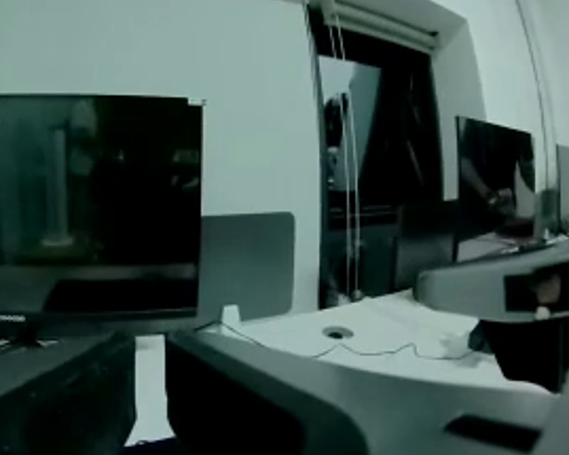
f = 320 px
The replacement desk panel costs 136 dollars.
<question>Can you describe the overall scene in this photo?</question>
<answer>The photo shows an office-like room with pale walls, dark screens and a white desk with a cable running across it. A dark window with a blind and hanging cords is set into the wall. Dark gripper-like parts stick into view along the bottom edge.</answer>
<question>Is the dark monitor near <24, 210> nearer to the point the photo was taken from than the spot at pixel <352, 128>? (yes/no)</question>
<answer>Yes</answer>
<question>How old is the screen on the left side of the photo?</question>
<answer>The photo can't show its age.</answer>
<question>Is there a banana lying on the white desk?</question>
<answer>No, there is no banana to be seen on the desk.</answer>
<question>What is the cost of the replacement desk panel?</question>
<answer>The replacement desk panel costs 136 dollars.</answer>
